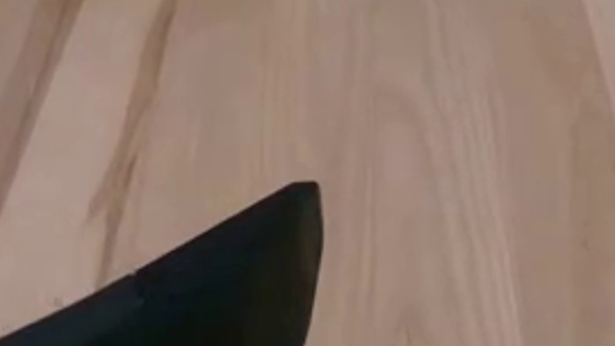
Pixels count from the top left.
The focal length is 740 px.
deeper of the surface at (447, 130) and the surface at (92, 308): the surface at (447, 130)
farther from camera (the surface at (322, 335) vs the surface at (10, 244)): the surface at (10, 244)
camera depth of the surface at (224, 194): 0.287 m
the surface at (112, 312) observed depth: 0.073 m
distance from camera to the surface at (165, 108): 0.319 m
